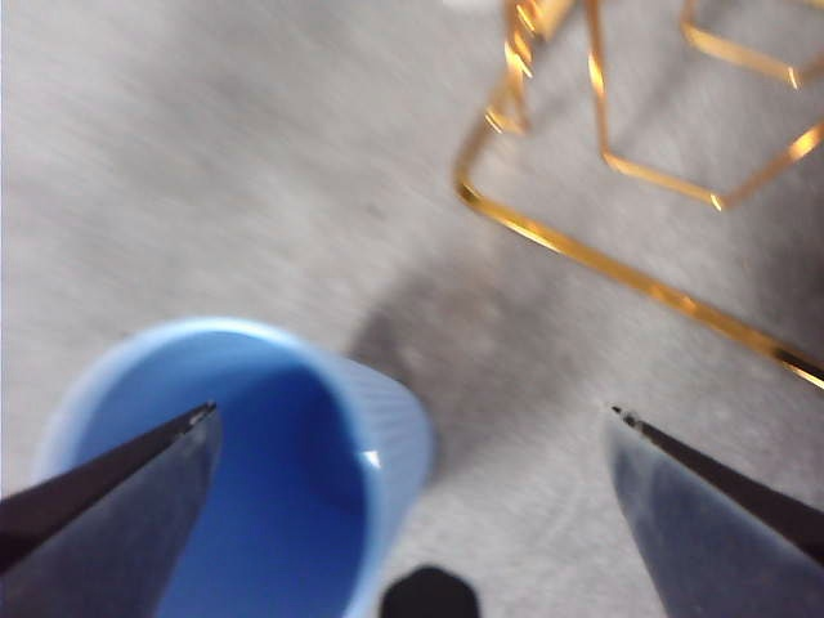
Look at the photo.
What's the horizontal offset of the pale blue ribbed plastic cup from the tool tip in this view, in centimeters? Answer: left: 3.6
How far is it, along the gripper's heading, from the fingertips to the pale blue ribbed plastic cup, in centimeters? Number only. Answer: 7.3
